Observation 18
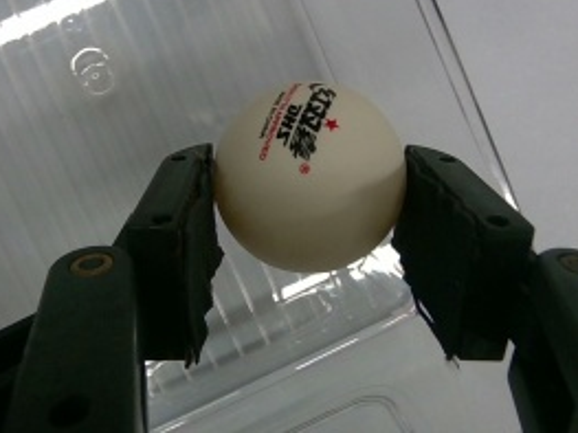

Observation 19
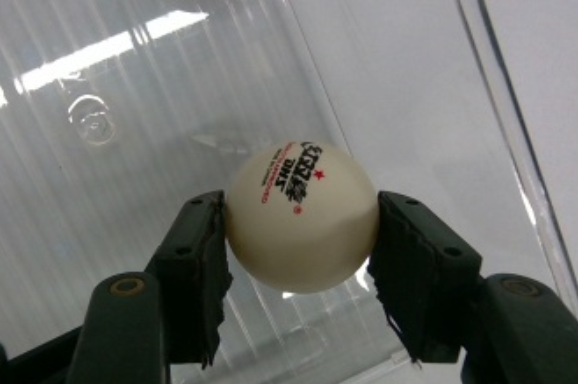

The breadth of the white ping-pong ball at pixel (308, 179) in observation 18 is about 3.8 cm.
